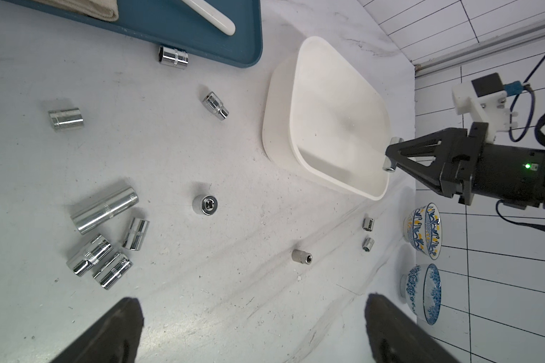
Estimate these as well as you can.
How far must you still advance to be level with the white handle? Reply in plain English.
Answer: The white handle is 23.6 cm ahead.
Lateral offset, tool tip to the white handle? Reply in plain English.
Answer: Probably 5.0 cm to the left.
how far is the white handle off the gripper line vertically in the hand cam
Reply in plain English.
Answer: Around 11.9 cm up, I think.
